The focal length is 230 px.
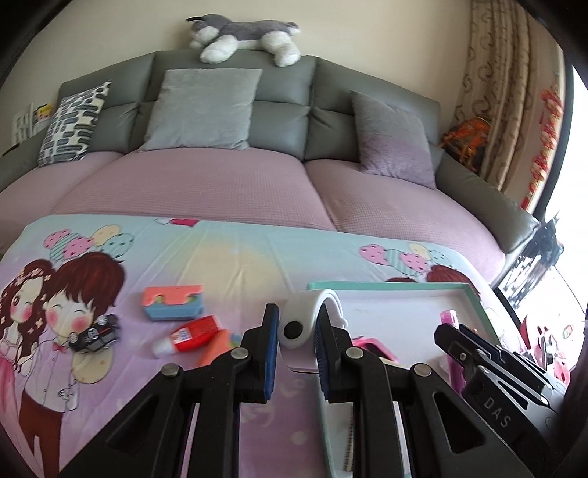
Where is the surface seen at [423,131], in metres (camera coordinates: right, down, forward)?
(0.628, -0.585, 0.835)

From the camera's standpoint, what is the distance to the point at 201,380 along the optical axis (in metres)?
0.066

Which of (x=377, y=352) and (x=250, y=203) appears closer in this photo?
(x=377, y=352)

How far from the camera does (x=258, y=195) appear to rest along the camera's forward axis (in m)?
0.481

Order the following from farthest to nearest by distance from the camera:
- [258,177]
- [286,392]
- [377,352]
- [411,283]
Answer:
[258,177]
[411,283]
[377,352]
[286,392]

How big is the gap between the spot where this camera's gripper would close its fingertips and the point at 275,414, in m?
0.117

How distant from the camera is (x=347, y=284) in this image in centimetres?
26.6

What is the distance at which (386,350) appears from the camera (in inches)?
8.17

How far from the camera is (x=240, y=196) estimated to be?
464 mm

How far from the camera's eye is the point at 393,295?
0.287 metres

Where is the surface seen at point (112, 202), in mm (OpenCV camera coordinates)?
(-399, -114, 373)

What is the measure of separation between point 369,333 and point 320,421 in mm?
120

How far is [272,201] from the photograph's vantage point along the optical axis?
477 mm

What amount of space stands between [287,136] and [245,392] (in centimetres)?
92.9

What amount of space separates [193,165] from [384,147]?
0.679 m

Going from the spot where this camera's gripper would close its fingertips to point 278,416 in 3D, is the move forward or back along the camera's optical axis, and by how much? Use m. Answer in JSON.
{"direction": "forward", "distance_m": 0.034}

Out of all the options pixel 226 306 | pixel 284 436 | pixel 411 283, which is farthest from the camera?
pixel 411 283

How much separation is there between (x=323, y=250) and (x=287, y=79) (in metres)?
0.861

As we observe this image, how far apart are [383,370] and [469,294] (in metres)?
0.358

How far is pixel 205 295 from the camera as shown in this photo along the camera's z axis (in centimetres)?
25.0

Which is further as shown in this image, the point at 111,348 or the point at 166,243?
the point at 166,243

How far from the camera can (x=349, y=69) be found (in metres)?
0.794

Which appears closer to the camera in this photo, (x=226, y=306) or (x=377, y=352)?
(x=377, y=352)

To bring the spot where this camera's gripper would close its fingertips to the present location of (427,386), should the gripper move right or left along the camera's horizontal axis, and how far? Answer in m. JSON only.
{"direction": "right", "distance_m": 0.044}

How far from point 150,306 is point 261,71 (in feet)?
3.179

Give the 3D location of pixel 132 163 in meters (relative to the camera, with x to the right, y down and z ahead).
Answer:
(-0.491, -0.275, 0.523)

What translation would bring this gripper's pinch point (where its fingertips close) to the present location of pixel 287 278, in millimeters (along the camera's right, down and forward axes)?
(-6, -2, 164)
